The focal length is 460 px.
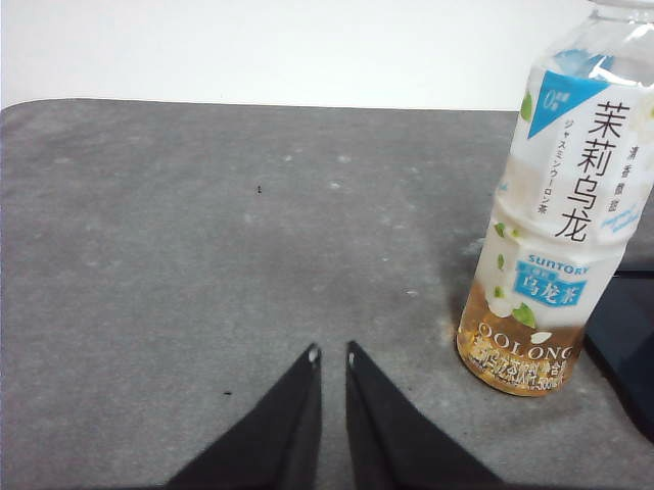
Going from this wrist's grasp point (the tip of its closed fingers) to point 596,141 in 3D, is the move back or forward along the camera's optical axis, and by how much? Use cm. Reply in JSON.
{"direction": "forward", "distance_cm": 5.7}

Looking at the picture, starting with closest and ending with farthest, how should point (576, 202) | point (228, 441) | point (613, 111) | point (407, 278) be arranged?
point (228, 441) → point (613, 111) → point (576, 202) → point (407, 278)

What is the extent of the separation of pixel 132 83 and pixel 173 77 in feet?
0.20

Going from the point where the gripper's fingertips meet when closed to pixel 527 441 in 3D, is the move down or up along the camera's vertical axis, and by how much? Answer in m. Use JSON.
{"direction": "down", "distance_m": 0.070}

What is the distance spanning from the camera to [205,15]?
24.76 inches

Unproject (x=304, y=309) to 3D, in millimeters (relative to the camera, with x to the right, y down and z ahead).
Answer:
(-21, 44, 315)

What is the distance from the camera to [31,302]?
30.8 cm

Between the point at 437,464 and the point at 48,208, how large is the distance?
0.44 metres

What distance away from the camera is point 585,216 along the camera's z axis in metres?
0.20

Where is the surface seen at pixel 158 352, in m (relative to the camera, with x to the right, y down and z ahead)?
(-0.104, 0.064, 0.277)

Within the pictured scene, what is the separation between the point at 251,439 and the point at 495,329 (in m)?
0.19

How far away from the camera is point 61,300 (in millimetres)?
311

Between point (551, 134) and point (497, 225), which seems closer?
point (551, 134)

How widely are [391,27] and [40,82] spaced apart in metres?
0.50

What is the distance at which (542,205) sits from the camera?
199 mm

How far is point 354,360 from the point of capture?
108 mm

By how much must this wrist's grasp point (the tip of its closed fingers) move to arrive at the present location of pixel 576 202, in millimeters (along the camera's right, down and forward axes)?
(100, -48, 71)

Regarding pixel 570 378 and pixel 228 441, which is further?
pixel 570 378

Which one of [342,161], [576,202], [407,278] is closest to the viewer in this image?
[576,202]

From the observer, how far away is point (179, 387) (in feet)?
0.84

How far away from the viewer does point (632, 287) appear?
0.35m

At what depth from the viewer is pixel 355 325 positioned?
30.4 cm

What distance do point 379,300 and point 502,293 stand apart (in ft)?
0.36

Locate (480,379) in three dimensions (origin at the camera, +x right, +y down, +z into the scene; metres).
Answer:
(0.085, 0.078, 0.270)

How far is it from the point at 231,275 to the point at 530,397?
21.3 centimetres

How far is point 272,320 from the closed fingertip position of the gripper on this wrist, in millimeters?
188
